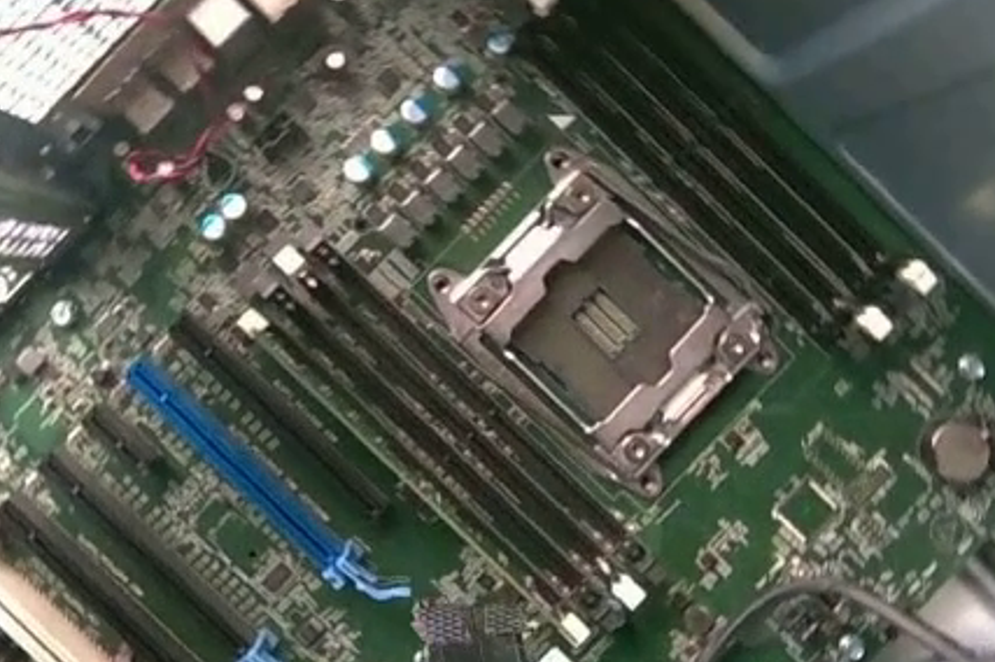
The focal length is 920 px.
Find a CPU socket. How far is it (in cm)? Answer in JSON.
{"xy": [607, 322], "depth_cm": 30.2}
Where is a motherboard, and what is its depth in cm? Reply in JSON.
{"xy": [483, 301], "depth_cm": 29.6}
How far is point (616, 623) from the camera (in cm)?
28.8
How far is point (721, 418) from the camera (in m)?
0.303
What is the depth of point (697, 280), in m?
0.296
